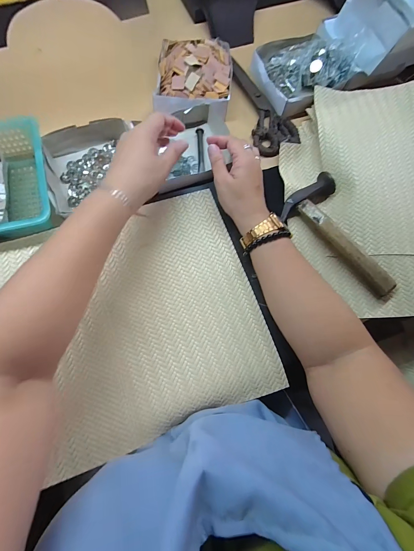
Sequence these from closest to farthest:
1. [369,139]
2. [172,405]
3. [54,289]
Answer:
[54,289] < [172,405] < [369,139]

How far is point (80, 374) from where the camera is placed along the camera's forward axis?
325mm

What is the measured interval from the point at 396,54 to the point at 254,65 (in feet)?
0.773

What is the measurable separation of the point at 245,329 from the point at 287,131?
353mm

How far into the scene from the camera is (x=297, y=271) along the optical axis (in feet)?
1.050

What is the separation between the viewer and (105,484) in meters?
0.223

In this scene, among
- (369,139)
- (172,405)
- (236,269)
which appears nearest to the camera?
(172,405)

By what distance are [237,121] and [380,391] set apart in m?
0.464

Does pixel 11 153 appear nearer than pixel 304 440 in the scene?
No

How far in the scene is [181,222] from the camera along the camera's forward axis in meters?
0.385

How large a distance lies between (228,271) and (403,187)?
302mm

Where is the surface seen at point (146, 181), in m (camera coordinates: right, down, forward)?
(-0.068, -0.106, 0.292)

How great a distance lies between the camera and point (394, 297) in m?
0.375

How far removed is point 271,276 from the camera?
1.121 ft

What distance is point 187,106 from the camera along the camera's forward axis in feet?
1.402

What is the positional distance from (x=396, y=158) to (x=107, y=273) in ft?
1.573

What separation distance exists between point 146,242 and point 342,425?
319 mm

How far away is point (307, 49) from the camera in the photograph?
453mm

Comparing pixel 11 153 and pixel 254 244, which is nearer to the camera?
pixel 254 244

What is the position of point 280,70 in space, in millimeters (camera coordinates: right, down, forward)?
(130, -362, 457)

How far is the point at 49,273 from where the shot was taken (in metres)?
0.230

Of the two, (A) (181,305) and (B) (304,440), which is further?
(A) (181,305)

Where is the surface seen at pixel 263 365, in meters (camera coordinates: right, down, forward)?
(0.075, 0.120, 0.343)
